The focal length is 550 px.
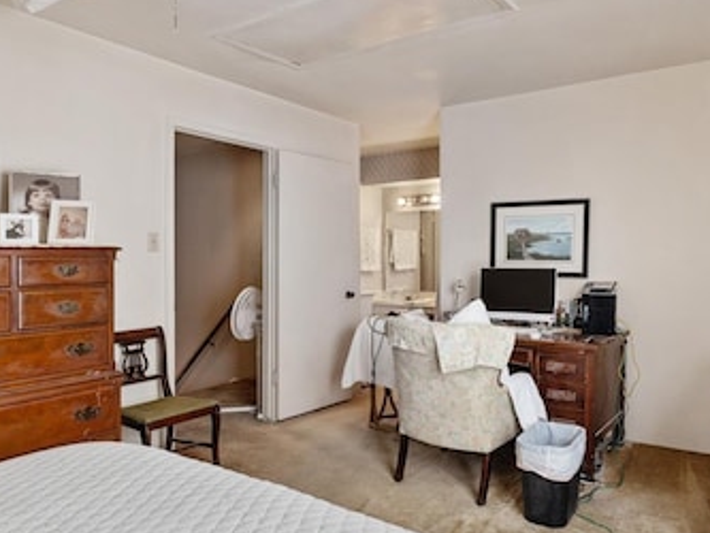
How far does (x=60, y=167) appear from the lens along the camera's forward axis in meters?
3.03

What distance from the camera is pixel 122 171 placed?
3.27 metres

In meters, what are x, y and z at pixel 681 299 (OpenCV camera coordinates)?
(2.04, 0.21, 3.22)

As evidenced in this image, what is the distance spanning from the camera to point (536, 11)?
254 centimetres

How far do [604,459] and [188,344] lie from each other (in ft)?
12.7

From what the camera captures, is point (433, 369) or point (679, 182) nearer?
point (433, 369)

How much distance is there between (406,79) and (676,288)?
2174 millimetres

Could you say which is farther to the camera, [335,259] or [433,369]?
[335,259]

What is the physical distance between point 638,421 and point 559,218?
144 centimetres

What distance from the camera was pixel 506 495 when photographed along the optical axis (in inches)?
107

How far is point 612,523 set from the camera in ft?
7.82

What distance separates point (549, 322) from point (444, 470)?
1184mm

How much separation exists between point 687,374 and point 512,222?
4.99 ft

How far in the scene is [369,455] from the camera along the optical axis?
133 inches

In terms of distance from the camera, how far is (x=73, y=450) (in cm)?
163

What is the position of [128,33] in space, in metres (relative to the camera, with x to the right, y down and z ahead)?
(-1.15, -1.21, 3.06)

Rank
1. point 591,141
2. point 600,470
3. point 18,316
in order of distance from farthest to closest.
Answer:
1. point 591,141
2. point 600,470
3. point 18,316

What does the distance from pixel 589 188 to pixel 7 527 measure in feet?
11.4

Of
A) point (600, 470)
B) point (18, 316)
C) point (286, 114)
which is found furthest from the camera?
point (286, 114)

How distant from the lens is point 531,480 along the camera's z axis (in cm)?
240

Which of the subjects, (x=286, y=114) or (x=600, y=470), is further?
(x=286, y=114)

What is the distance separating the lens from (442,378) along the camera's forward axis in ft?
8.69

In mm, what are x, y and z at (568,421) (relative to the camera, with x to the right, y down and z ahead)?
(1179, 847, 2895)
